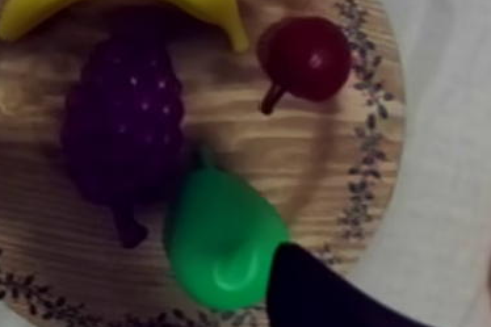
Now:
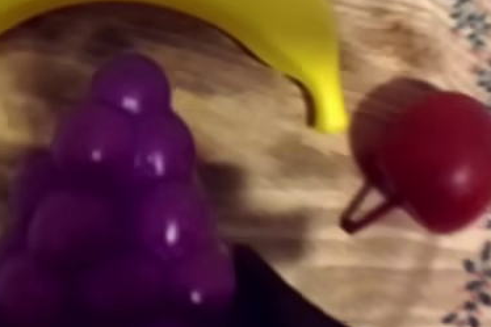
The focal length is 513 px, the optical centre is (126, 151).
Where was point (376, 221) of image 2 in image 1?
[277, 103]
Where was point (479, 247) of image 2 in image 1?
[365, 119]
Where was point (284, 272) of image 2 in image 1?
[229, 142]
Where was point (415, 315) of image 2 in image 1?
[329, 168]
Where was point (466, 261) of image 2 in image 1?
[357, 130]
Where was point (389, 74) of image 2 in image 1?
[278, 16]
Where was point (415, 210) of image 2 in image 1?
[297, 91]
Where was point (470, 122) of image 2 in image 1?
[316, 29]
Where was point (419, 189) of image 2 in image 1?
[292, 72]
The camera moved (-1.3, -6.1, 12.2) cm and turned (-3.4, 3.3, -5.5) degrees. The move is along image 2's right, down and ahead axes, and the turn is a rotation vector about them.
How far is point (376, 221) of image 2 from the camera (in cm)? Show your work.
Match in image 1: (277, 103)
Lens distortion: too large to triangulate
Depth ≈ 17.0 cm
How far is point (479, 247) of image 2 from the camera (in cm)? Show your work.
Match in image 1: (365, 119)
Lens distortion: too large to triangulate
Depth ≈ 16.5 cm
